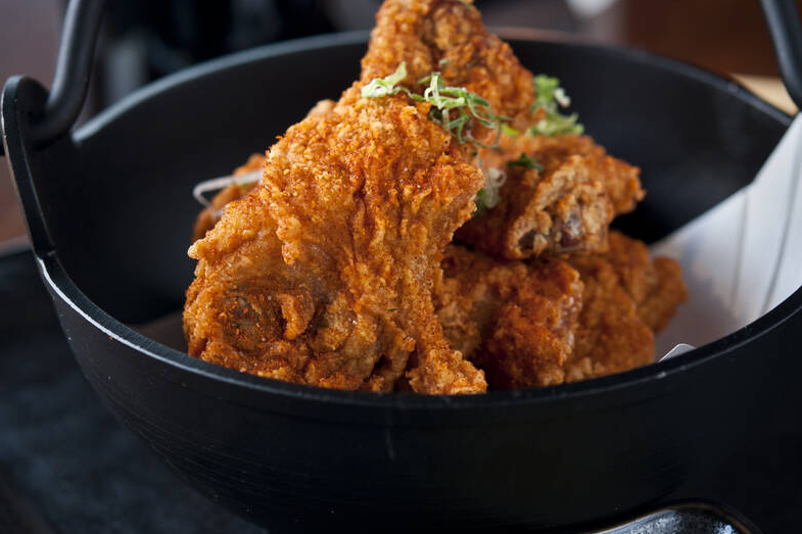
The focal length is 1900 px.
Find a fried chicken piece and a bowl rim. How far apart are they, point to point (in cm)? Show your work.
Fried chicken piece: pixel (338, 255), depth ≈ 37.2 cm
Bowl rim: pixel (371, 398), depth ≈ 34.1 cm
Gap across the image ≈ 2.7 cm
Depth gap = 37.2 - 34.1 = 3.1 cm
Distance = sqrt(gap across the image^2 + depth gap^2) = sqrt(2.7^2 + 3.1^2) = 4.1 cm
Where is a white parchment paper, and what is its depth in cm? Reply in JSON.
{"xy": [757, 239], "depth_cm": 43.4}
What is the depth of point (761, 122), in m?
0.445
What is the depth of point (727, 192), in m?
0.455
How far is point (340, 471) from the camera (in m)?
0.351
